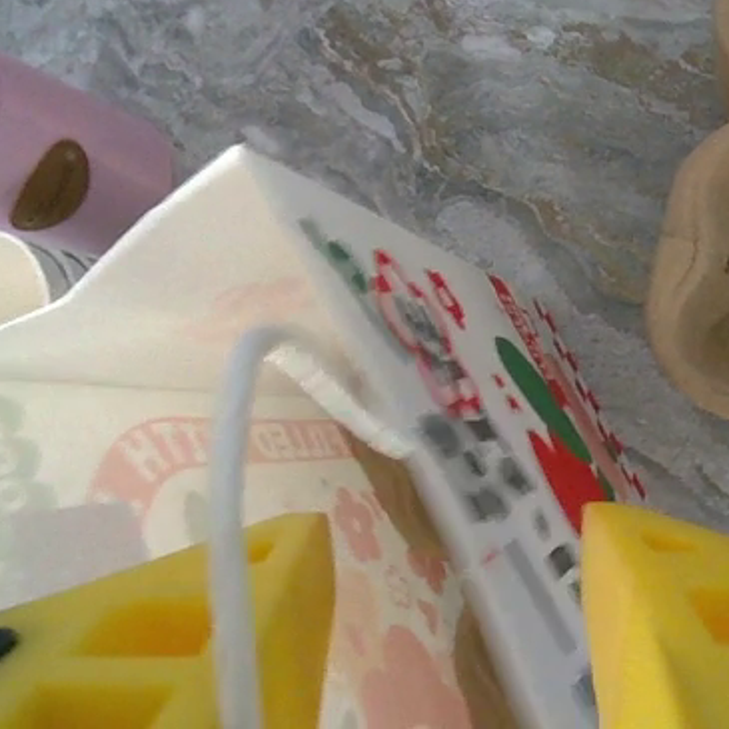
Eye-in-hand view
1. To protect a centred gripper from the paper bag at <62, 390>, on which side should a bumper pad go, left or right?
left
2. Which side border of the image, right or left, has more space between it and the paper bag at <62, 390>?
right
